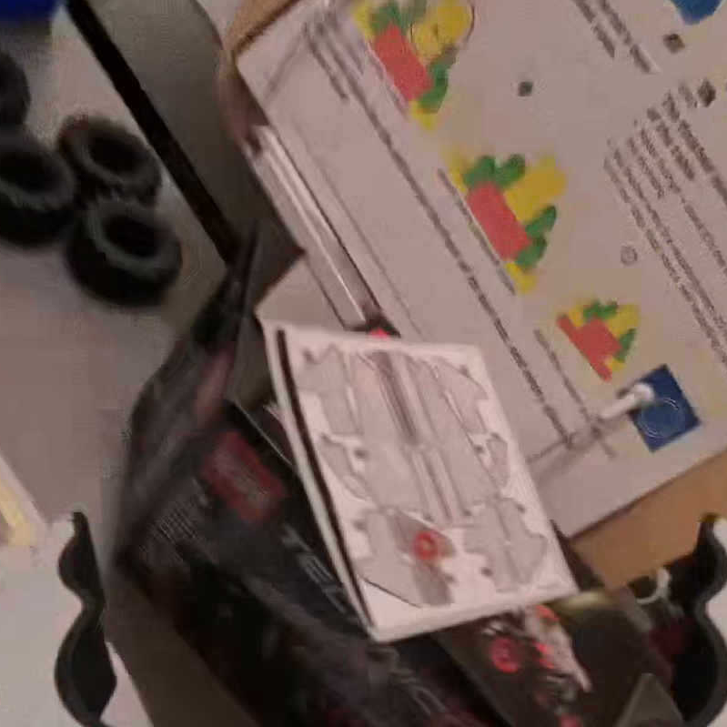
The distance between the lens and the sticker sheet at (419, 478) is 10.5in.
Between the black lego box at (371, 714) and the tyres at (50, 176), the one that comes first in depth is the black lego box.
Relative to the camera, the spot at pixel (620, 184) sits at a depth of 13.4in.
